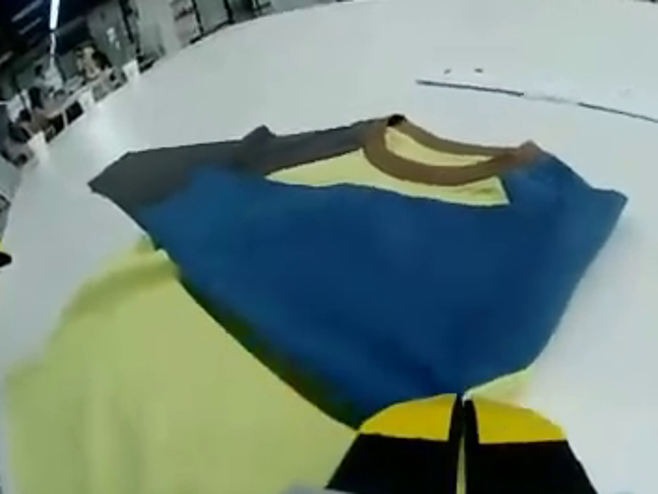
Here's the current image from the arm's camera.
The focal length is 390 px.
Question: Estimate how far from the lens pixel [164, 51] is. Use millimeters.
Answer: Approx. 4914mm

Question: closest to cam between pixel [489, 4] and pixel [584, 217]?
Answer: Pixel [584, 217]

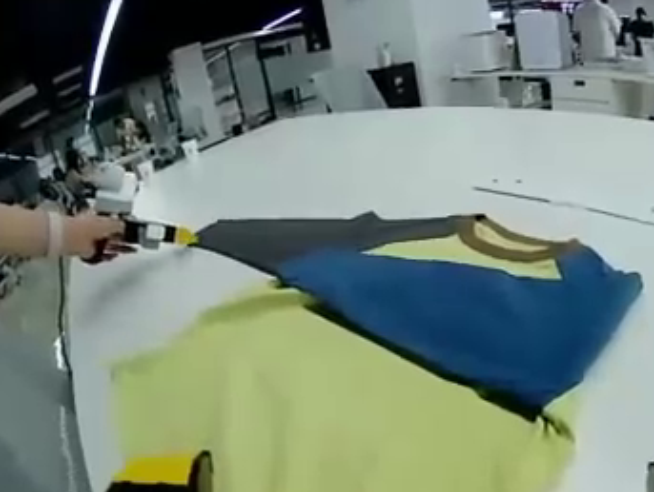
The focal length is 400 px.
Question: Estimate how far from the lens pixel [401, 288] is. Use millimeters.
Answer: Approx. 351mm

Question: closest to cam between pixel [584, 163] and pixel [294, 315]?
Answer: Pixel [294, 315]

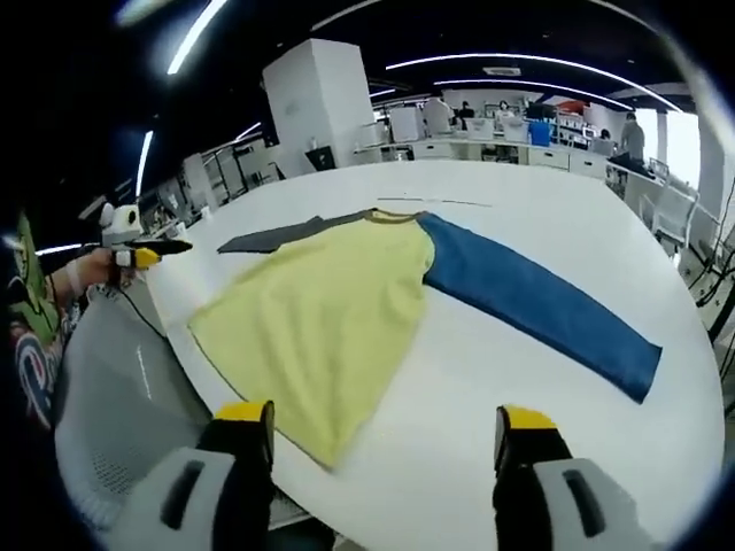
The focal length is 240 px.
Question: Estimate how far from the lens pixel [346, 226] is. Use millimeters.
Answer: Approx. 482mm

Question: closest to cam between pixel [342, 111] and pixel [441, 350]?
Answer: Pixel [441, 350]

